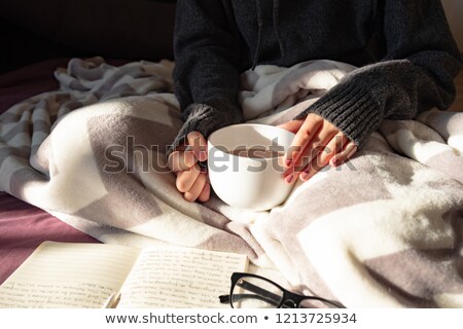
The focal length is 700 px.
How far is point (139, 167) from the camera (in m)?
0.907
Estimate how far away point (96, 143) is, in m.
0.908
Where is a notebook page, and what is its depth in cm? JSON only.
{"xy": [180, 278], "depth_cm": 81.0}
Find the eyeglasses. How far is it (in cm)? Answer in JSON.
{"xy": [269, 295], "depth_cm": 77.7}
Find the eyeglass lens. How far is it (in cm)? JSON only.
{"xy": [255, 294], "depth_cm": 78.4}
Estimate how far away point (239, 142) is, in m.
0.896
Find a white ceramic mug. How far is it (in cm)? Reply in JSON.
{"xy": [251, 168], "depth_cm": 79.9}
